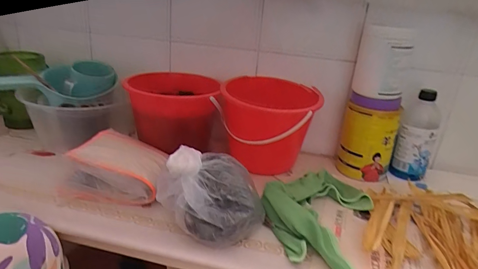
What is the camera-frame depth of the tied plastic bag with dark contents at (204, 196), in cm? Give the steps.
Opposite edges: (169, 154), (249, 235)
Physical span parallel to the image plane ≈ 16.1 cm
Span in the image = √((249 - 169)² + (235 - 154)²) = 114 px
Focal length ≈ 330 px
Depth = focal length · physical span / span in the image = 330 · 16.1 / 114 = 46.6 cm
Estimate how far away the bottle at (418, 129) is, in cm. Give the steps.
Opposite edges: (429, 88), (406, 180)
Physical span parallel to the image plane ≈ 18.4 cm
Span in the image = √((429 - 406)² + (180 - 88)²) = 95 px
Depth = focal length · physical span / span in the image = 330 · 18.4 / 95 = 63.9 cm
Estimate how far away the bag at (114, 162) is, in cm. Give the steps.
Opposite edges: (65, 155), (168, 155)
Physical span parallel to the image plane ≈ 17.2 cm
Span in the image = 168 - 65 = 103 px
Depth = focal length · physical span / span in the image = 330 · 17.2 / 103 = 55.1 cm
